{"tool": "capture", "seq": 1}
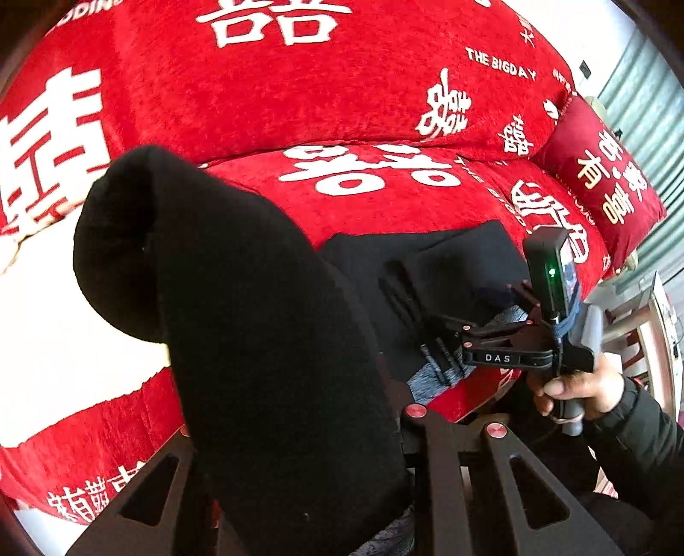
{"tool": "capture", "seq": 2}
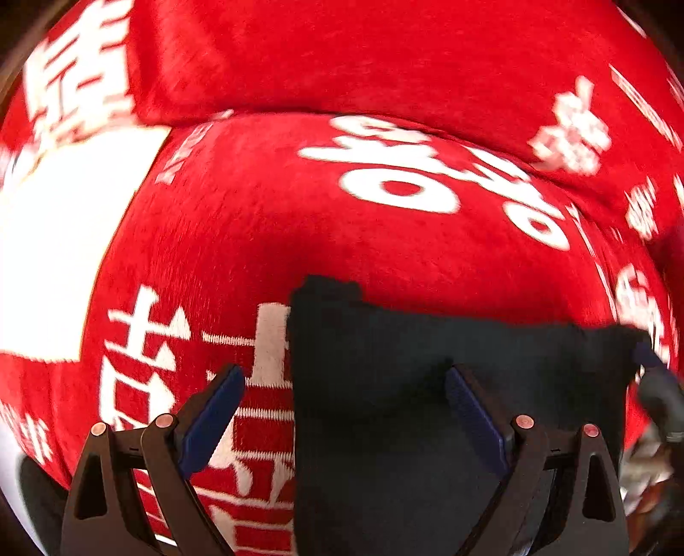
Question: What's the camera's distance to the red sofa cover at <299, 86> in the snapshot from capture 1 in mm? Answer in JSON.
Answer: {"estimate_mm": 344}

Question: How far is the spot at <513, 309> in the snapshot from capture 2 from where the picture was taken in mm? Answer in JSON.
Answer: {"estimate_mm": 208}

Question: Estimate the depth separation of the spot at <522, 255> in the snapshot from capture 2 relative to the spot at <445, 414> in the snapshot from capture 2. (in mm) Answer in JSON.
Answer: {"estimate_mm": 119}

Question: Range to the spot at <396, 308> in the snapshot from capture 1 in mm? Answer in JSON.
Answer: {"estimate_mm": 287}

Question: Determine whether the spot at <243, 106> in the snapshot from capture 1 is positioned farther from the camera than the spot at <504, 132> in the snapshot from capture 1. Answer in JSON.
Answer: {"estimate": false}

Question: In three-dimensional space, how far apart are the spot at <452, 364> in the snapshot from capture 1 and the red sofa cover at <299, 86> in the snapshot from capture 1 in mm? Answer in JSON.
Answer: {"estimate_mm": 478}

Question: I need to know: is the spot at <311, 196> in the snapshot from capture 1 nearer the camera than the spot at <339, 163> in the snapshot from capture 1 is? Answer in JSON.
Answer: {"estimate": true}

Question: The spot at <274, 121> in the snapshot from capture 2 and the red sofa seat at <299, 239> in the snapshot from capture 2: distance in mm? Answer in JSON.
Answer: {"estimate_mm": 217}

